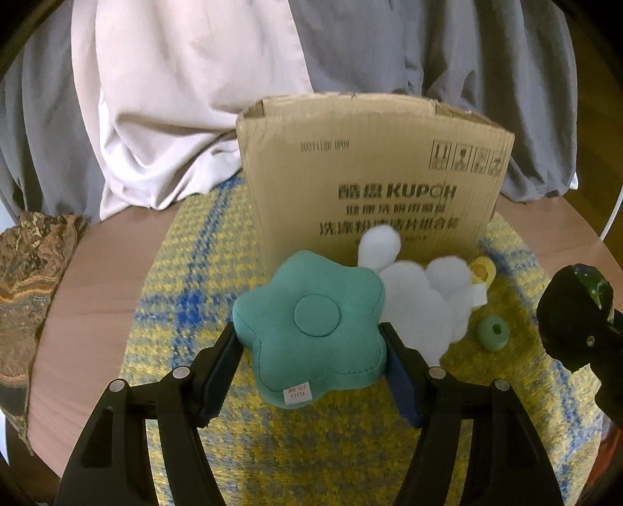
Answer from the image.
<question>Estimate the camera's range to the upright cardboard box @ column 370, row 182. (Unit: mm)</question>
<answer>Looks like 167 millimetres.</answer>
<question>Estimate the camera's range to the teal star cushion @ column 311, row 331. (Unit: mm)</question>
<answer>Looks like 99 millimetres.</answer>
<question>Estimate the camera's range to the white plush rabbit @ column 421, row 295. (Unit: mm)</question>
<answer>Looks like 145 millimetres.</answer>
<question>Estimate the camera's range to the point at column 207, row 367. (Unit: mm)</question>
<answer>Looks like 76 millimetres.</answer>
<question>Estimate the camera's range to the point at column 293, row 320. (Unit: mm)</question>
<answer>Looks like 102 millimetres.</answer>
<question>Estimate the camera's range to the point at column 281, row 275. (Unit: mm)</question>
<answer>Looks like 120 millimetres.</answer>
